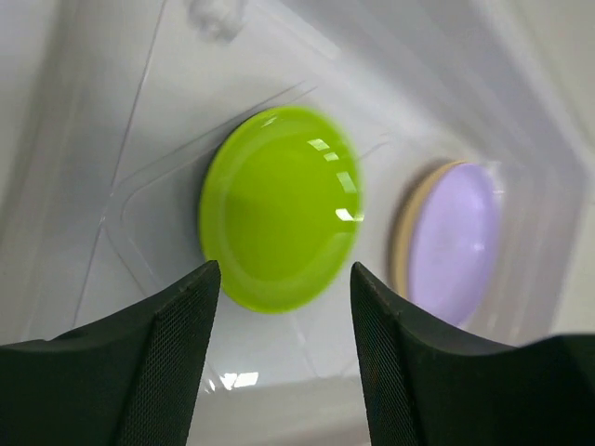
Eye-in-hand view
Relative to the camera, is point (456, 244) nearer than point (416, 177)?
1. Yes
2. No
2.
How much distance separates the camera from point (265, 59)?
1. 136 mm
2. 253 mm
2.
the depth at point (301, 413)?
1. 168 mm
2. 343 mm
2.
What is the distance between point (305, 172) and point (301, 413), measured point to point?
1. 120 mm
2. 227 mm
2.
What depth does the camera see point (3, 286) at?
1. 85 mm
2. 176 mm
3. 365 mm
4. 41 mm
2.
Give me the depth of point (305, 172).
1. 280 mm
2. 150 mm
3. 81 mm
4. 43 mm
1.
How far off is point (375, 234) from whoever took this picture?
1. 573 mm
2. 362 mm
2.
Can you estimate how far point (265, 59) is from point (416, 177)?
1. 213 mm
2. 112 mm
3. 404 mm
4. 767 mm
1.
